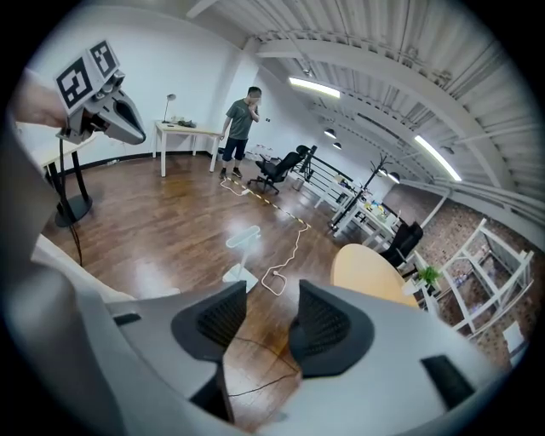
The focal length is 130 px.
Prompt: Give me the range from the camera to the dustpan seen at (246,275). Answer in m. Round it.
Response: Around 1.08 m.

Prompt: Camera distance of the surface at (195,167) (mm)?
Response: It's roughly 2175 mm from the lens.

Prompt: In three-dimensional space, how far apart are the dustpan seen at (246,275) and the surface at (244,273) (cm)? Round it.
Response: Looks like 2 cm.

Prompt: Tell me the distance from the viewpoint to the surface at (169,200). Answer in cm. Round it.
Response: Looks like 133 cm.

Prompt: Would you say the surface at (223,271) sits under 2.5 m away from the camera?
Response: Yes

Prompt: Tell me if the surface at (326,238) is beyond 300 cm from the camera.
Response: No

